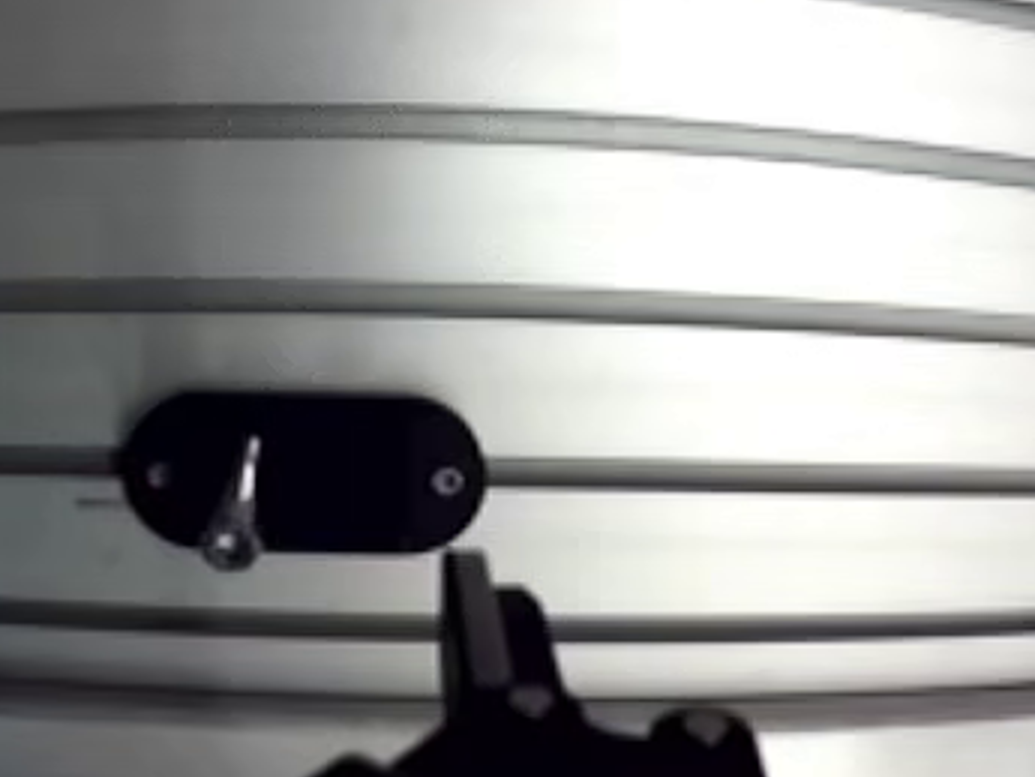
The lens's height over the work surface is 32.3 cm.
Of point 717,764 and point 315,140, point 315,140 is lower.
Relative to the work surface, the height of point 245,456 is 2.0 cm.
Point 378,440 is 1.5 cm above the work surface.
